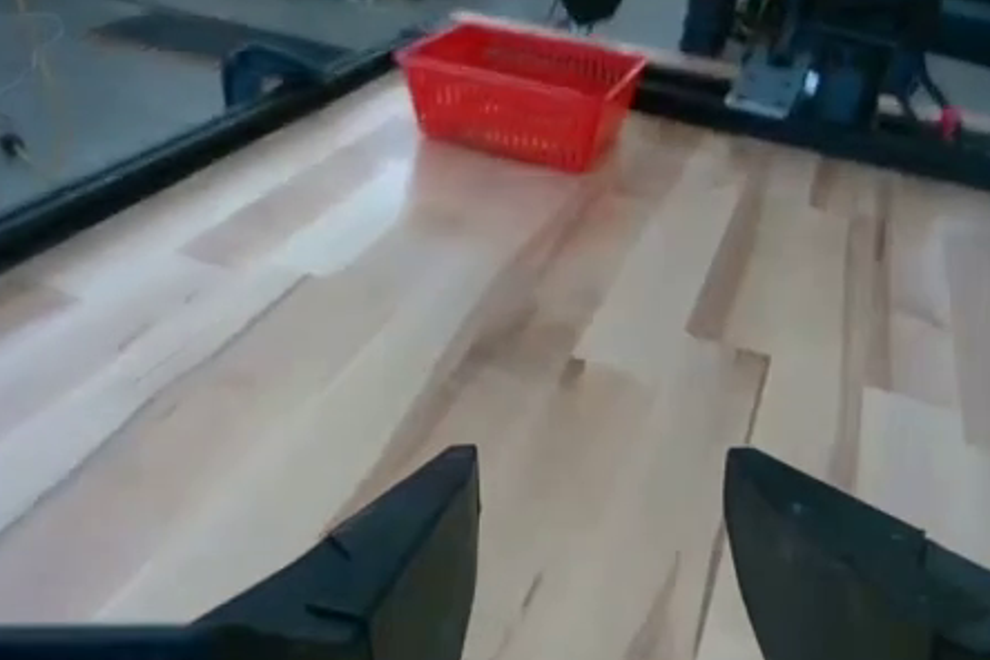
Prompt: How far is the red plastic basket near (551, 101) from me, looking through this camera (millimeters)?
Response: 460 mm

